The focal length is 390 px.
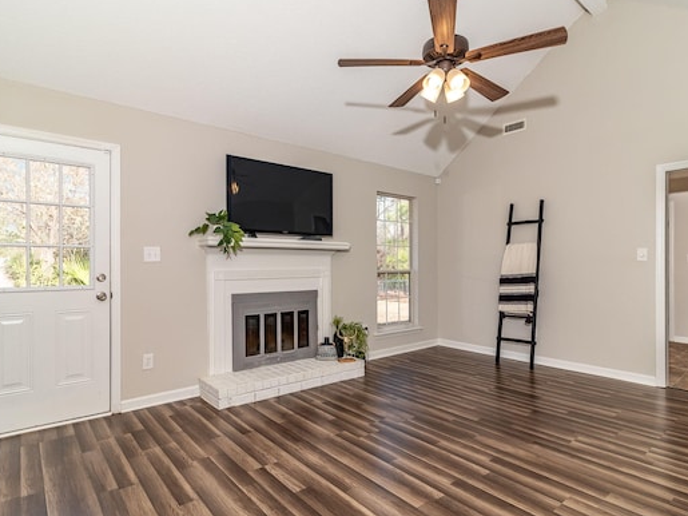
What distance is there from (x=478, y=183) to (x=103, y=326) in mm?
4453

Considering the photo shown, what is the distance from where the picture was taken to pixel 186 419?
2904mm

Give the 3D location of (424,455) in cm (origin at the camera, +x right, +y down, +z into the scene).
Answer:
(49, 120, 232)

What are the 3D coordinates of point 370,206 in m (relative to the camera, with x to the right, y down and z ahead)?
(0.34, -0.64, 4.84)

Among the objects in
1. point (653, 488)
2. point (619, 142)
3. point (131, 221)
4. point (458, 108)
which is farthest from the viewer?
point (458, 108)

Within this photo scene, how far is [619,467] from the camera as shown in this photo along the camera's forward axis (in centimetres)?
215

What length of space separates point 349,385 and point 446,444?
4.57 feet

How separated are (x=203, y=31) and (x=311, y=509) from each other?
3.13 meters

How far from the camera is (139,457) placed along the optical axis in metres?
2.31

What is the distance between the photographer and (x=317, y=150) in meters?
4.33

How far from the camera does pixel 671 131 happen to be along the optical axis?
3.59 metres

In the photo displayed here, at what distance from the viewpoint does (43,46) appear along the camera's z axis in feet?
8.47

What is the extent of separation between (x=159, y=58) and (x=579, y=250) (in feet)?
14.3

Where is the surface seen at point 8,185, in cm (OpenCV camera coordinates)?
(-235, -51, 271)

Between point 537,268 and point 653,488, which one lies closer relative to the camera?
point 653,488

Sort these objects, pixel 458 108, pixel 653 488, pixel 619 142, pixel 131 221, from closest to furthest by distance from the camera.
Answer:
pixel 653 488 → pixel 131 221 → pixel 619 142 → pixel 458 108

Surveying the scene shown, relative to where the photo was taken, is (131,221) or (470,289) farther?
(470,289)

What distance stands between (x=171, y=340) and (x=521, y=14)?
14.2ft

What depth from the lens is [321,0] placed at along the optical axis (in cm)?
289

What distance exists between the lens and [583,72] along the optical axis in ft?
13.5

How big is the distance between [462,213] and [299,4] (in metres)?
3.31

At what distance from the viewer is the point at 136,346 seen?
124 inches

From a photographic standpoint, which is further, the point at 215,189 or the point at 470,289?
the point at 470,289
